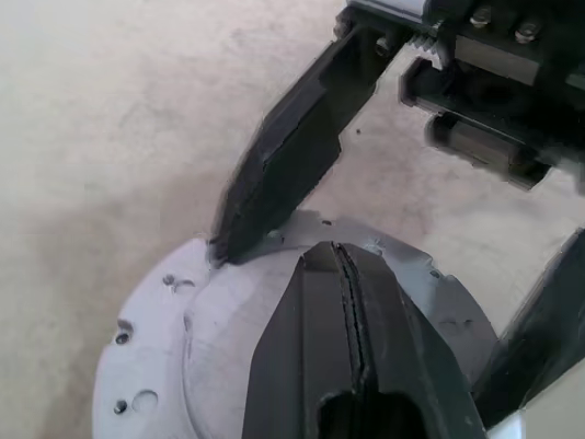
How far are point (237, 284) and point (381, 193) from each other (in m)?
0.081

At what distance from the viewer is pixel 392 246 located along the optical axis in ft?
0.405

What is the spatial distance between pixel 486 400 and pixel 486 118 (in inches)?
2.51

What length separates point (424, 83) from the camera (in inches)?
4.37

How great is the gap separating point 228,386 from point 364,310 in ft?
0.129

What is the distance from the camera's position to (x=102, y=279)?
0.427 feet

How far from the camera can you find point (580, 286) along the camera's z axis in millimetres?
76

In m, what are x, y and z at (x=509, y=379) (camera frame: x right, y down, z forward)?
(0.039, 0.029, 0.076)

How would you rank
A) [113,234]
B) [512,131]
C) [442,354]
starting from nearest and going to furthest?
[442,354] → [512,131] → [113,234]

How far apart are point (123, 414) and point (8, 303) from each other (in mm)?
58

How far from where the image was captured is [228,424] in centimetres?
8.6

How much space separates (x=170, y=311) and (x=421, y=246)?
9.0 centimetres

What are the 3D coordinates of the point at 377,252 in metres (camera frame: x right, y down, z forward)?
(0.023, 0.009, 0.119)

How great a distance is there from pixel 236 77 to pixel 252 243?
0.364 ft

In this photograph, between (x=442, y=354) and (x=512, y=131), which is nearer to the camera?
(x=442, y=354)

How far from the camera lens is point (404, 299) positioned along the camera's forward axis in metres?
0.074

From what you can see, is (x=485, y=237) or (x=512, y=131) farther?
(x=485, y=237)

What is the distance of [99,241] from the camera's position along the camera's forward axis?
0.138m

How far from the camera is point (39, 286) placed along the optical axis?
0.126 m

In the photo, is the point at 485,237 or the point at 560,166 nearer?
the point at 560,166

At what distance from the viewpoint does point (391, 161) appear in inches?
6.80

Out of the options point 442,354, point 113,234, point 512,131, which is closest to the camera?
point 442,354

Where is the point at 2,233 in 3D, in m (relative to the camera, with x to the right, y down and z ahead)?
(-0.090, 0.004, 0.135)
